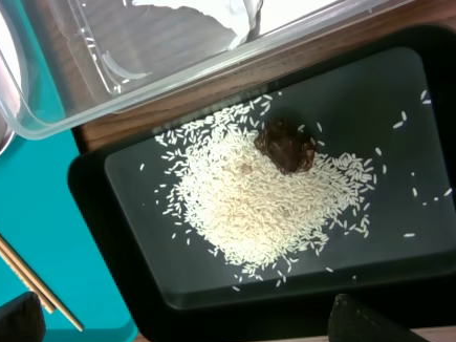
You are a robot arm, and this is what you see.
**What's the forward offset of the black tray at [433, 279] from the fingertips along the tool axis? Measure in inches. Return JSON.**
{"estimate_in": 5.0}

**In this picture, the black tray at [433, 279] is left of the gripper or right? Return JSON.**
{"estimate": "right"}

